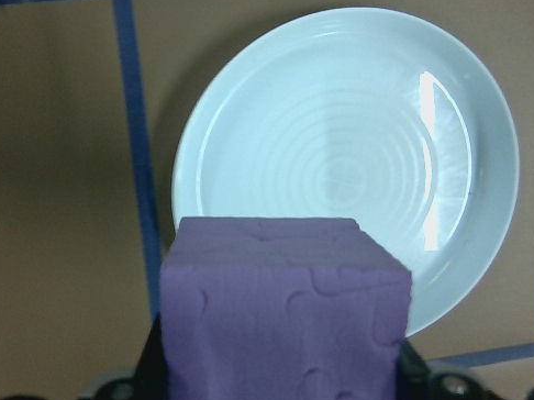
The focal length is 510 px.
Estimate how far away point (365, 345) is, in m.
0.123
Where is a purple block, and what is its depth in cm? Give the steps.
Position in the image: (282, 315)
Opposite edges: (162, 316), (407, 316)
Apparent span = 407 - 162 = 245 px
Actual span ~ 5.9 cm
Distance from the camera = focal length * actual span / apparent span = 510 * 5.9 / 245 = 12.3 cm
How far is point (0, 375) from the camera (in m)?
0.288
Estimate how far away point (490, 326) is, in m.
0.315
